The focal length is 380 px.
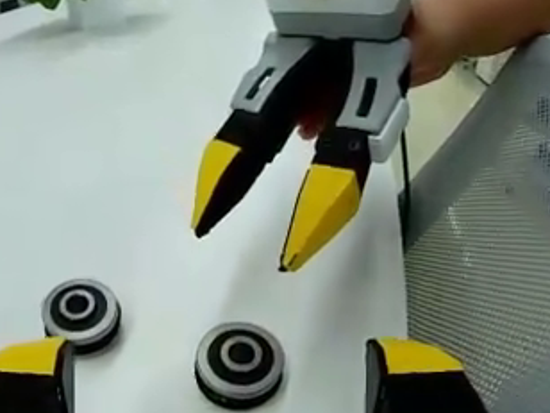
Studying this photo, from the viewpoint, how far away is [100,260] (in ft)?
0.72

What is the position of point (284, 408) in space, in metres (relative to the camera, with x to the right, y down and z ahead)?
(0.007, 0.099, 0.167)

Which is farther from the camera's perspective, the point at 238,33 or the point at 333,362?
the point at 238,33

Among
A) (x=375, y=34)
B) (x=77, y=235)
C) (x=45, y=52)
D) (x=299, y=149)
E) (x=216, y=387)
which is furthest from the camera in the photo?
(x=45, y=52)

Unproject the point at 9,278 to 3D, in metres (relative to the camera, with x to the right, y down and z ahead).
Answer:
(-0.163, 0.049, 0.192)

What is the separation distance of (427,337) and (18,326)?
25.3cm

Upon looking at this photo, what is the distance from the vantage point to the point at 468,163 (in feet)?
0.92

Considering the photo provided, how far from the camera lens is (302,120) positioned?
229 mm

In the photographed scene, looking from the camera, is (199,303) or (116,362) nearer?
(116,362)

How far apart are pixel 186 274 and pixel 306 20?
6.49 inches

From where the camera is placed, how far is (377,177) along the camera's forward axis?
0.35 meters

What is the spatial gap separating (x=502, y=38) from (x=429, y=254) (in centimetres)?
17.9

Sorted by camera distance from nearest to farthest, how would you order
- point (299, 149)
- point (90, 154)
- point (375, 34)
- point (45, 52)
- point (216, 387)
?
point (216, 387)
point (375, 34)
point (90, 154)
point (299, 149)
point (45, 52)

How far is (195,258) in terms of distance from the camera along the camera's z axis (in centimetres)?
23.8

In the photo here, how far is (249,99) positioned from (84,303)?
140 mm

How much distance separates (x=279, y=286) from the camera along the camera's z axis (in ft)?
0.75

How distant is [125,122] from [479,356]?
0.38 m

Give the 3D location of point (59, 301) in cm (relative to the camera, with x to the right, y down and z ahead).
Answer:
(-10.9, 5.2, 16.9)

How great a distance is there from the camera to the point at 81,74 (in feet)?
1.55

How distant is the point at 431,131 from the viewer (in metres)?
2.30

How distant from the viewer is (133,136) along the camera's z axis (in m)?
0.35

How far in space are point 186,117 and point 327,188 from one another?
0.914ft

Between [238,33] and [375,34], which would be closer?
[375,34]
